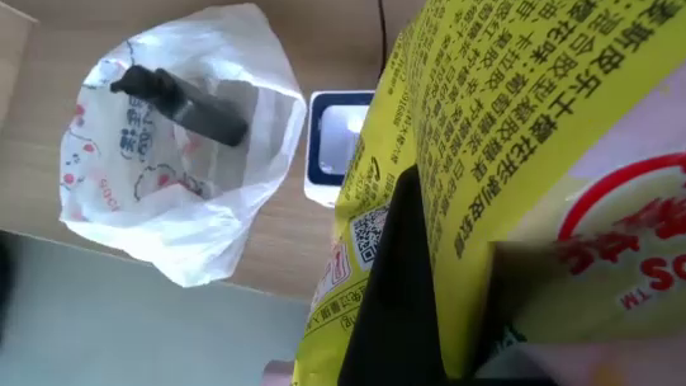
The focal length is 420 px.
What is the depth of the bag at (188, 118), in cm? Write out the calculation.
Actual size ~ 31.6 cm
Endpoints: (123, 250), (246, 4)
Size in the image = sqrt((246 - 123)**2 + (250 - 4)**2) = 275 px
Depth = focal length * actual size / size in the image = 420 * 31.6 / 275 = 48.3 cm
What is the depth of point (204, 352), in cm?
129.0
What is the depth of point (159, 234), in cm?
41.5
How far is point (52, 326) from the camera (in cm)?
146.1
